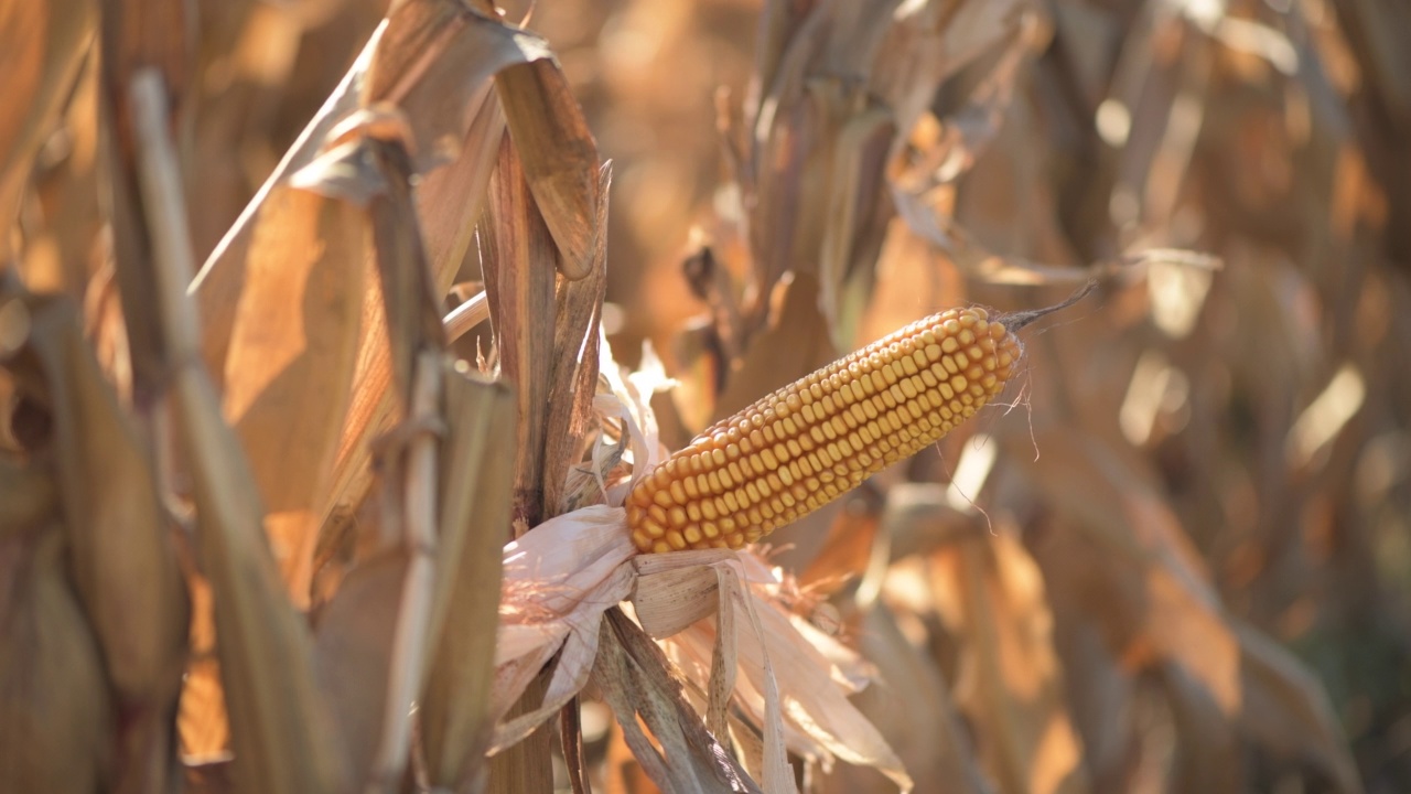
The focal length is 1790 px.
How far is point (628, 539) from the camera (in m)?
0.778
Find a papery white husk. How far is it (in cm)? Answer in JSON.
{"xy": [674, 614], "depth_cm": 78.0}
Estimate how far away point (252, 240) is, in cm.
66.3
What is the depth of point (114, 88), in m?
0.605
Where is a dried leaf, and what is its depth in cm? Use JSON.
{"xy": [467, 579], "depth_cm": 65.1}
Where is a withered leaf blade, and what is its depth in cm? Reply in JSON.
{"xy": [297, 360], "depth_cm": 66.3}
